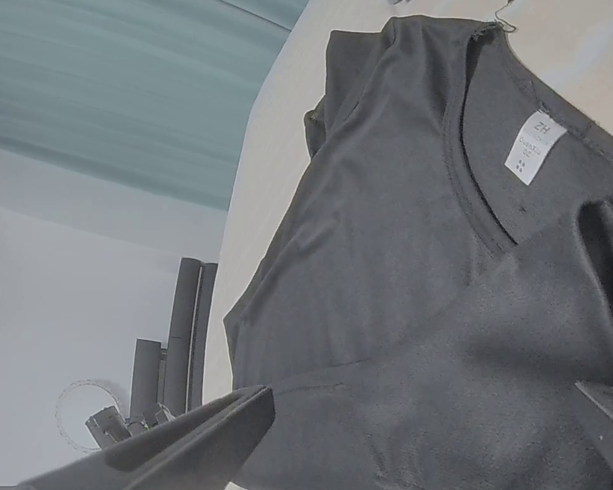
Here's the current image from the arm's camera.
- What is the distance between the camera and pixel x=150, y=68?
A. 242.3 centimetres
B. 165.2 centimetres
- B.
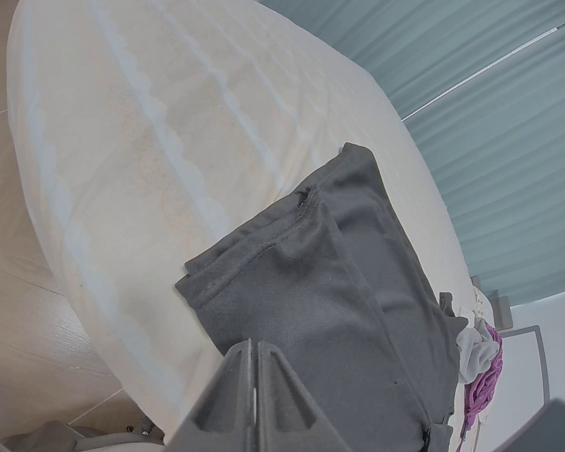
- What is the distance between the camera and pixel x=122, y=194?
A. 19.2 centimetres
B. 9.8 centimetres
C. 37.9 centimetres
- B.
